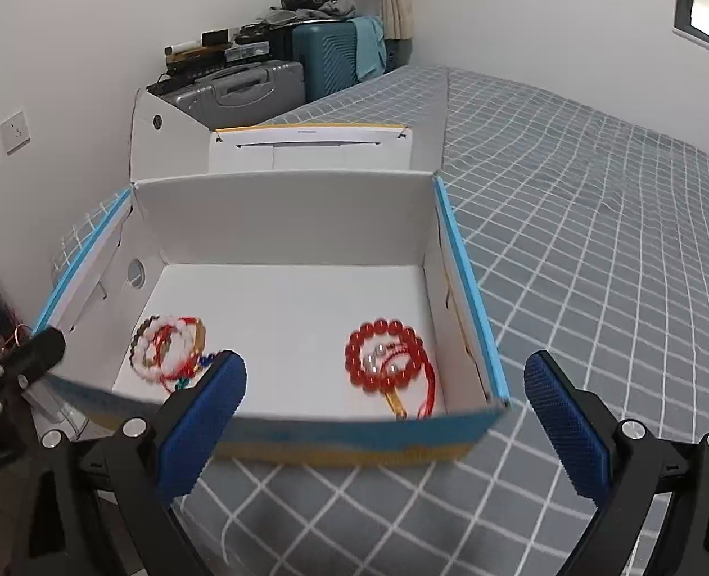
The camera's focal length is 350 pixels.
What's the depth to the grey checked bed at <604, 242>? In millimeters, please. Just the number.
434
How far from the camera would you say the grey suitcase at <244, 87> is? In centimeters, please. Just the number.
78.4
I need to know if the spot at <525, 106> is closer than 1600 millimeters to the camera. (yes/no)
Yes
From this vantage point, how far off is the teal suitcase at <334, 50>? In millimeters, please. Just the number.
910
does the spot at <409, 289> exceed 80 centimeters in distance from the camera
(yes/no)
No
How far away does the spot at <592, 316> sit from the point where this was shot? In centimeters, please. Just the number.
32.6
